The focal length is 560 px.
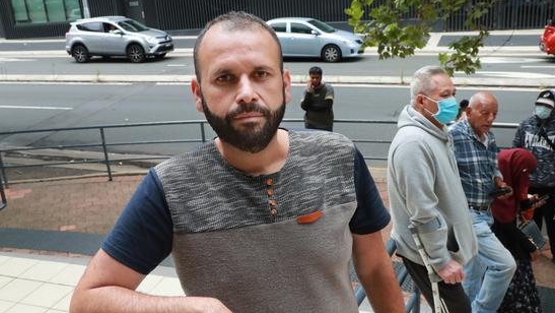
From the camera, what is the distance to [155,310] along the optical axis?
1432 mm

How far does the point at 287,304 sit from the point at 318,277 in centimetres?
12

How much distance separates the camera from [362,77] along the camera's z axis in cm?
1617

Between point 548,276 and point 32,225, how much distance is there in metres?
6.22

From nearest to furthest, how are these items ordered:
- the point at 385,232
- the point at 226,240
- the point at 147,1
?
1. the point at 226,240
2. the point at 385,232
3. the point at 147,1

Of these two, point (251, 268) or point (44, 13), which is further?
point (44, 13)

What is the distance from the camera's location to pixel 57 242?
6.59 metres

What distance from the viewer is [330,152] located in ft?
5.83

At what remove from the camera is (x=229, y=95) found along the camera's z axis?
5.23 ft

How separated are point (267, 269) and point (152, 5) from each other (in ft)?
98.5

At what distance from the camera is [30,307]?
504 cm

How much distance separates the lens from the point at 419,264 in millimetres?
3526

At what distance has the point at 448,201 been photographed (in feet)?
11.1

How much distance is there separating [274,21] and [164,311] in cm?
1952

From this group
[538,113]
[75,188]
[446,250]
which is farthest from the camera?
[75,188]

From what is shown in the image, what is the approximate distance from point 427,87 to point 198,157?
7.69ft

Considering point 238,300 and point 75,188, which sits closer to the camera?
point 238,300

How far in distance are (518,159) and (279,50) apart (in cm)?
319

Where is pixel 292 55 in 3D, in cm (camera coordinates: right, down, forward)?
(55, -360, 1984)

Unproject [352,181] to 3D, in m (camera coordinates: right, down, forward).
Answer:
(0.24, 0.08, 1.78)

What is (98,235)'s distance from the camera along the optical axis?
675 cm

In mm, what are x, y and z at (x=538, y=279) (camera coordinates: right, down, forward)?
(2511, 1187, 5236)

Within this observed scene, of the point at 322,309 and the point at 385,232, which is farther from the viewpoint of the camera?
the point at 385,232
